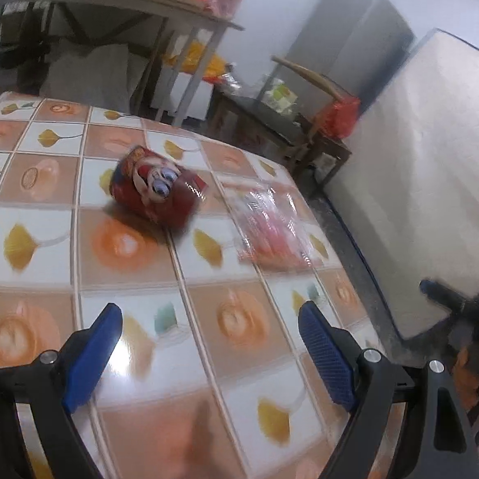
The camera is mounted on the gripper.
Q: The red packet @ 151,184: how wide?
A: ~0.06 meters
